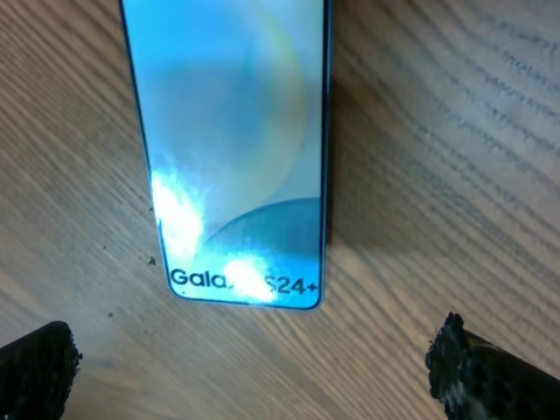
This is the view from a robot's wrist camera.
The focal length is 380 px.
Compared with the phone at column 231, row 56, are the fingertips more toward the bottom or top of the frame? The fingertips are closer to the bottom edge than the phone at column 231, row 56.
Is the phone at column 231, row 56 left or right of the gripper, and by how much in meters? Roughly 0.01 m to the left for the phone at column 231, row 56.
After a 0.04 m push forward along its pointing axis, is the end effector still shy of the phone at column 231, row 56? yes
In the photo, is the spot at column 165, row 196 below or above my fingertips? The spot at column 165, row 196 appears above the fingertips in the photo.
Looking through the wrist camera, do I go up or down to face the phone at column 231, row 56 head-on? Go up.
